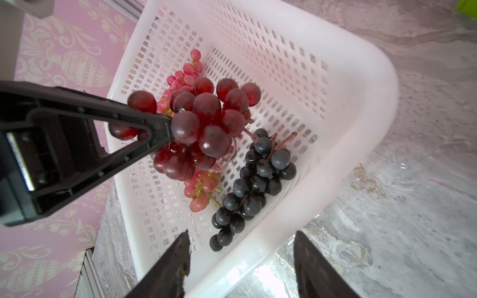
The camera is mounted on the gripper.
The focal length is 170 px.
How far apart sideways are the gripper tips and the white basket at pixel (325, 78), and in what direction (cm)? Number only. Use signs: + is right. +6.2
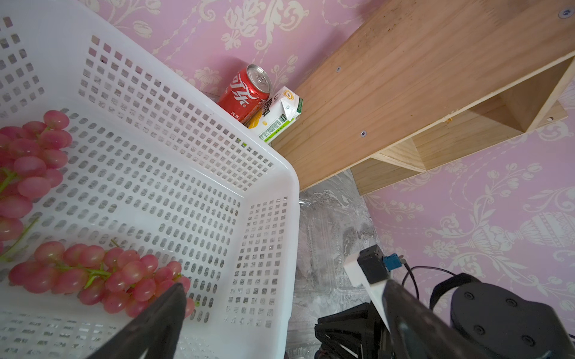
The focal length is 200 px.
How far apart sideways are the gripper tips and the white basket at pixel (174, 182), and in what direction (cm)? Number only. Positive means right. -16.4
